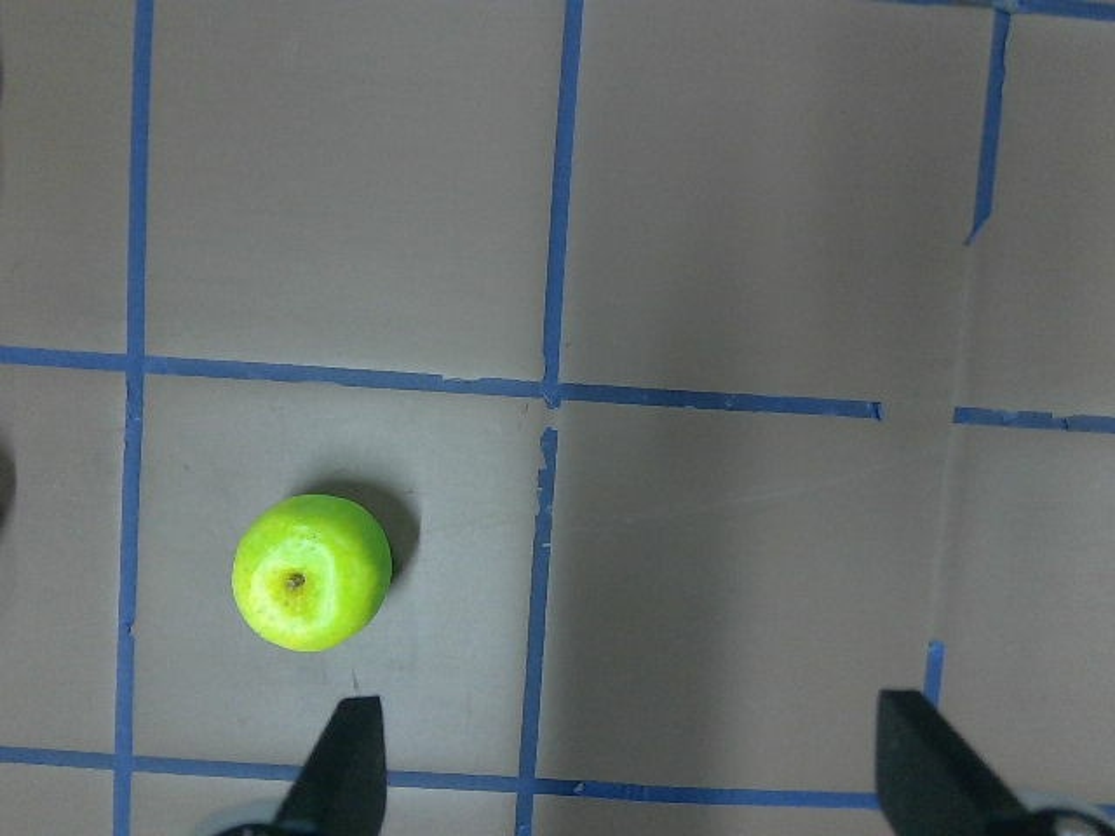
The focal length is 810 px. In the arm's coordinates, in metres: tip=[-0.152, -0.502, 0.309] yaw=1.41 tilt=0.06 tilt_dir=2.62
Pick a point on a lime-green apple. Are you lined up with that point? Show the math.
Lime-green apple: pixel (312, 573)
Spot straight below the gripper: (576, 490)
Error right in the image: about -0.138 m
Error up in the image: about -0.030 m
Image right, in the arm's axes = (cos(yaw), sin(yaw)) = (cos(1.41), sin(1.41)) = (0.160, 0.987)
Image up, in the arm's axes = (-sin(yaw), cos(yaw)) = (-0.987, 0.160)
Move = error right * image right + error up * image up = -0.138 * (0.160, 0.987) + (-0.030) * (-0.987, 0.160) = (0.008, -0.141) m
Target = tip + move = (-0.152, -0.502) + (0.008, -0.141) = (-0.144, -0.643) m
Distance to move = sqrt(0.008^2 + (-0.141)^2) = 0.141 m
Lined up (within 0.02 m)? 0.141 >= 0.02, so no
